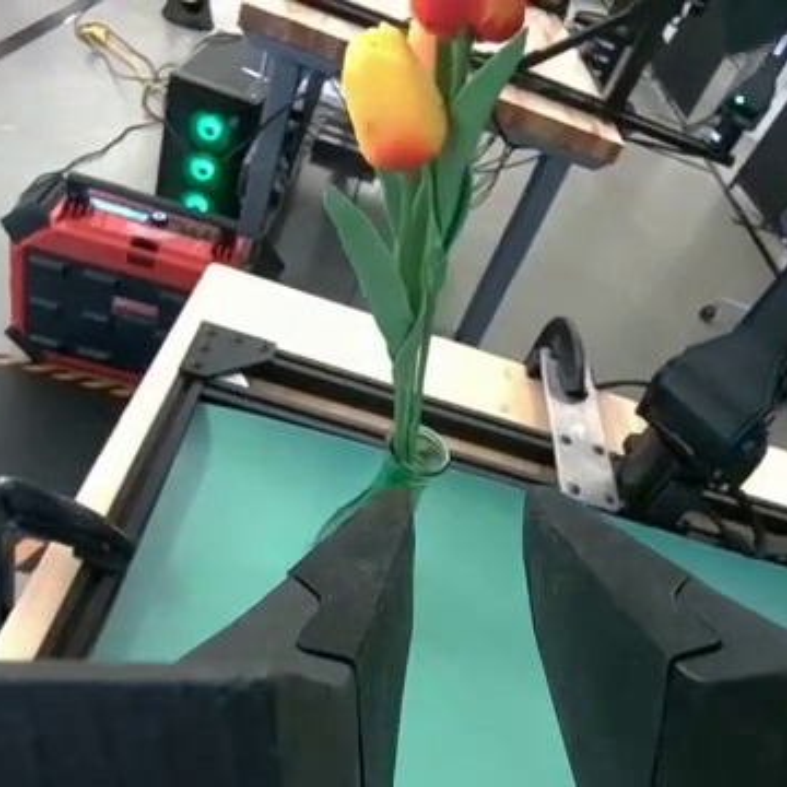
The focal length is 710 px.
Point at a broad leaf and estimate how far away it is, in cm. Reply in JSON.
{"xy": [370, 259], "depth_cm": 27.7}
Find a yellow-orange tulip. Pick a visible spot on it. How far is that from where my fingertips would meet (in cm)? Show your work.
Where the fingertips would meet: at (476, 523), depth ≈ 11.0 cm
Yellow-orange tulip: at (390, 86), depth ≈ 22.0 cm
Forward = object depth - fingertip depth = 22.0 - 11.0 = 11.0 cm
Right of the fingertips ≈ -1.7 cm
Down from the fingertips ≈ -11.6 cm
Distance = √(forward² + right² + down²) = √(11.0² + (-1.7)² + (-11.6)²) = 16.1 cm
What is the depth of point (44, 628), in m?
0.353
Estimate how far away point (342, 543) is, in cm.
8.2
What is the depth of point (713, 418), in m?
0.494
